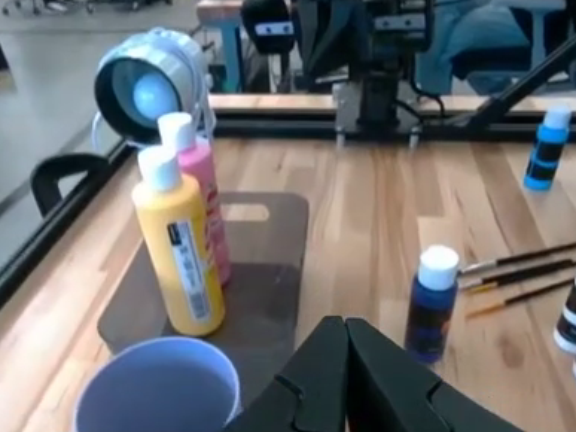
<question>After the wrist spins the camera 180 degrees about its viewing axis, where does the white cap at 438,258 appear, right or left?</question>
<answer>left</answer>
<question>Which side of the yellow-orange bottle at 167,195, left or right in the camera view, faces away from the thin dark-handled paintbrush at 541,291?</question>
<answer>left</answer>
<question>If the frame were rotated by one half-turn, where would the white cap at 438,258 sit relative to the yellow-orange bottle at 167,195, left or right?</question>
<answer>left</answer>
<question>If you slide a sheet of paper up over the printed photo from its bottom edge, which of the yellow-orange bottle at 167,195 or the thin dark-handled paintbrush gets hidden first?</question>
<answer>the thin dark-handled paintbrush</answer>
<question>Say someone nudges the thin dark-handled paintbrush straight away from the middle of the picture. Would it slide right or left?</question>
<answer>right</answer>
